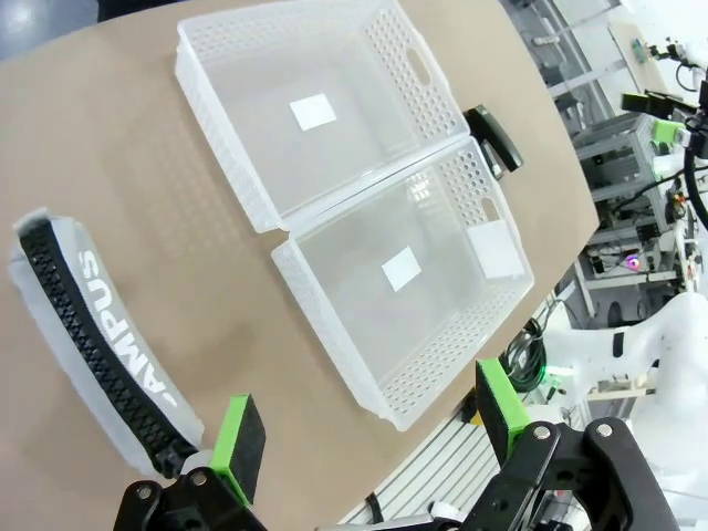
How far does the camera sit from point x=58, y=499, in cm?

23.7 cm.

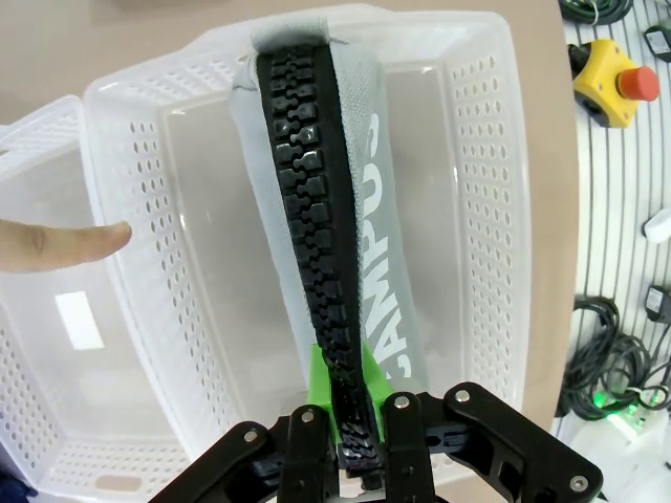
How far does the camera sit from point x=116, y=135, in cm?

17.3 cm.

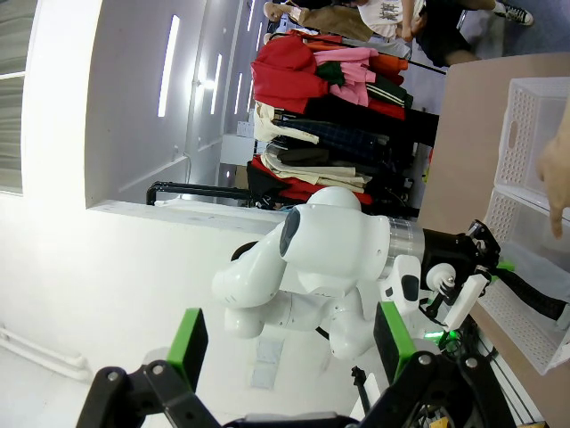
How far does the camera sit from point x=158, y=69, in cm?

264.2 cm.

